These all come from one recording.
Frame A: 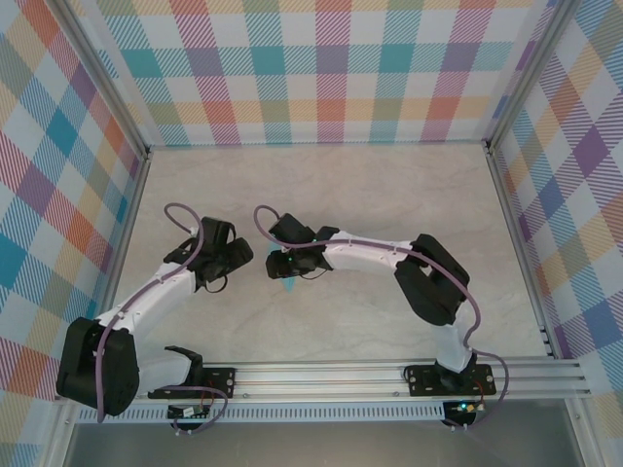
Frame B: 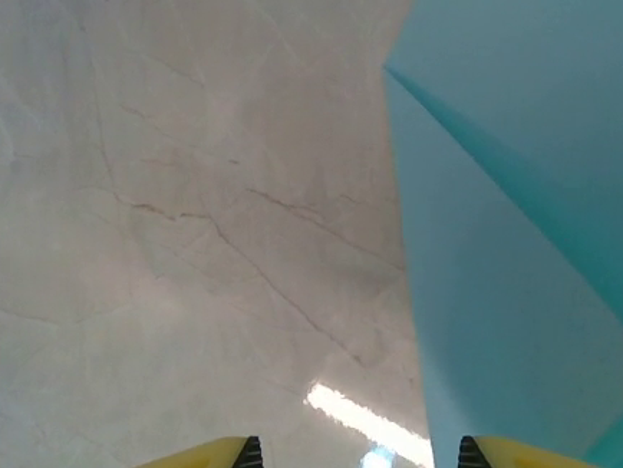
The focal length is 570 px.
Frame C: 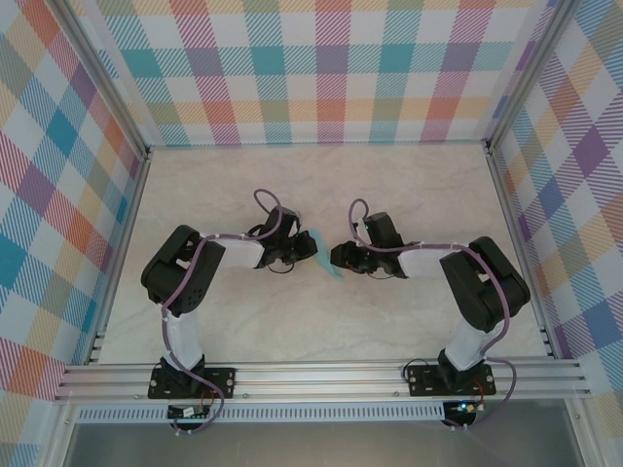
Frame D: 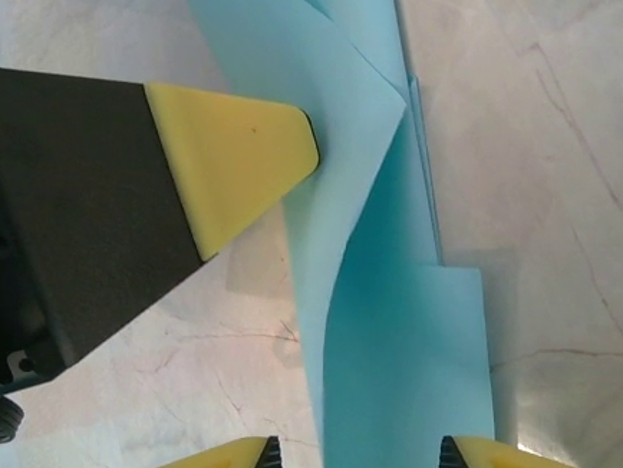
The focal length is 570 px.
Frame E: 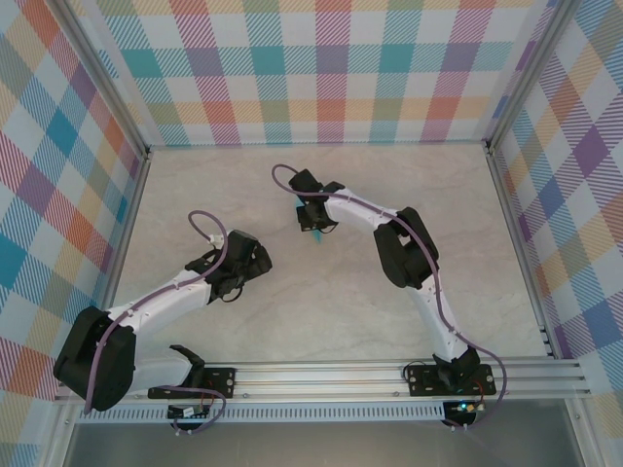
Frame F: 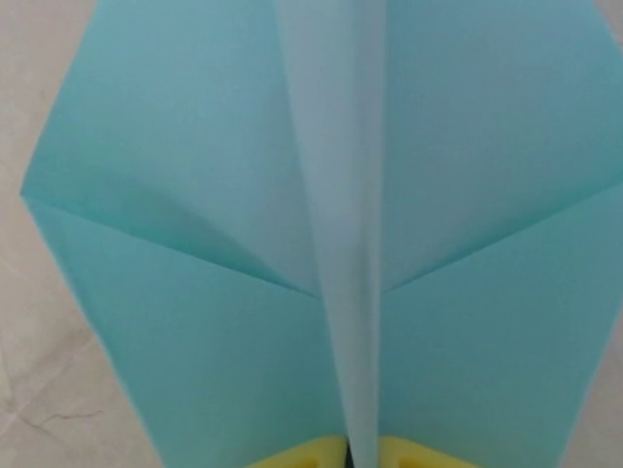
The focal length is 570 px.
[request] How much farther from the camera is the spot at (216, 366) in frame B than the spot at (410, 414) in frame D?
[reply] 4.5 centimeters
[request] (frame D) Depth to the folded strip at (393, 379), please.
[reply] Roughly 12.3 centimeters
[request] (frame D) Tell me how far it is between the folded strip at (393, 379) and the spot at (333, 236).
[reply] Roughly 3.6 centimeters
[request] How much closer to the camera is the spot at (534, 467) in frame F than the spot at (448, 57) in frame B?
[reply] 4.2 centimeters
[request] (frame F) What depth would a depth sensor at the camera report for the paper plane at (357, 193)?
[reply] Roughly 8.5 centimeters
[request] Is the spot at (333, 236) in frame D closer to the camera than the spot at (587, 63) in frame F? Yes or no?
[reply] No
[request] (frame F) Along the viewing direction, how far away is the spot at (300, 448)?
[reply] Roughly 8.2 centimeters
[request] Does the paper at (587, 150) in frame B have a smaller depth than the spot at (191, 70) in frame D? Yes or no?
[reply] Yes
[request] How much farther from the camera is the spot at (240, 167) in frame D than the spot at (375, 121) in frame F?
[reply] 3.3 centimeters
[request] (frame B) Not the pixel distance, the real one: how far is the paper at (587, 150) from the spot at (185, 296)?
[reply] Roughly 11.5 centimeters
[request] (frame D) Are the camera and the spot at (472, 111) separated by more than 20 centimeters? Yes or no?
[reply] No
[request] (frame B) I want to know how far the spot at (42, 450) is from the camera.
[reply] Roughly 20.2 centimeters
